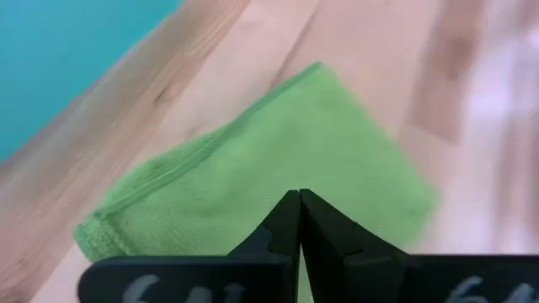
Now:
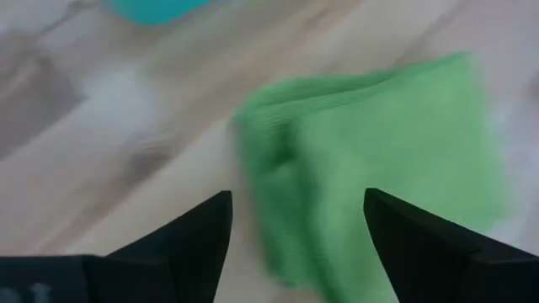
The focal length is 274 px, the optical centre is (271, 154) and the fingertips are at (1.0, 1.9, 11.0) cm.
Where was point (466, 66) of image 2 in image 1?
[327, 73]
